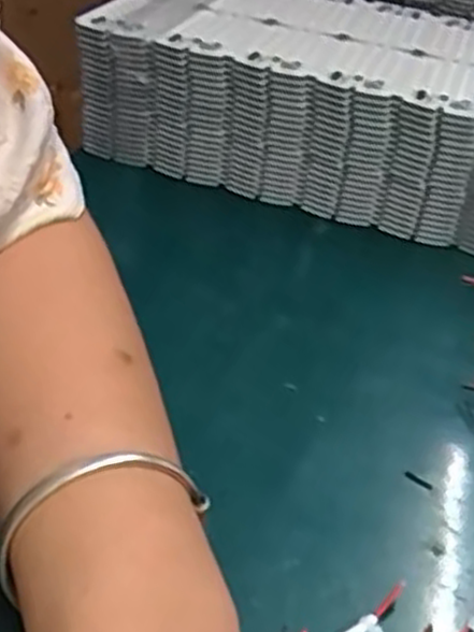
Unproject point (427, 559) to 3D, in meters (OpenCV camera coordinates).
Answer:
(0.072, 0.093, 0.308)

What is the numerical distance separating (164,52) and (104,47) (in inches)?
1.50

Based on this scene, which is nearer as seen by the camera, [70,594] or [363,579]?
[70,594]

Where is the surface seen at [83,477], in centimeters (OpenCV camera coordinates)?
(-4.6, 4.8, 24.3)

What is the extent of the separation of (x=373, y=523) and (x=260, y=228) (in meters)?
0.223

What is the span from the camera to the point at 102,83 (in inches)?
19.81

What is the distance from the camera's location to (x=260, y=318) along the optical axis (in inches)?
16.57

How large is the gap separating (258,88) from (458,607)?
0.308 metres

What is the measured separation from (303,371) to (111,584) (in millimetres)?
188

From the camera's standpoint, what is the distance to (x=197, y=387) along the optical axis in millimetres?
378

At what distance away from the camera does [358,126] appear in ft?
1.532

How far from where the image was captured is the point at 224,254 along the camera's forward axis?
0.464 metres

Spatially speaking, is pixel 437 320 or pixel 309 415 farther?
pixel 437 320

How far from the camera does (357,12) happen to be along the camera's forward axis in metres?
0.582

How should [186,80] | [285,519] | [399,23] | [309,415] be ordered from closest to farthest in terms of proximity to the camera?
[285,519], [309,415], [186,80], [399,23]

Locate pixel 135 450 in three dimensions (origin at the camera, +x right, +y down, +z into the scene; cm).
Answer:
(-3.2, 4.2, 25.6)

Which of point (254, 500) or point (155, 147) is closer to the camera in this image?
point (254, 500)

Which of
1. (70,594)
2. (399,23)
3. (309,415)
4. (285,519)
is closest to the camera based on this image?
(70,594)

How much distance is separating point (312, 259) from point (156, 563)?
0.873 feet

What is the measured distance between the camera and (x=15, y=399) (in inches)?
10.58

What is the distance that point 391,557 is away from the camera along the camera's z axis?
30.8cm

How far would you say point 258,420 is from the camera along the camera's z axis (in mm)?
366

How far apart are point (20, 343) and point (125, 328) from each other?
0.040 m
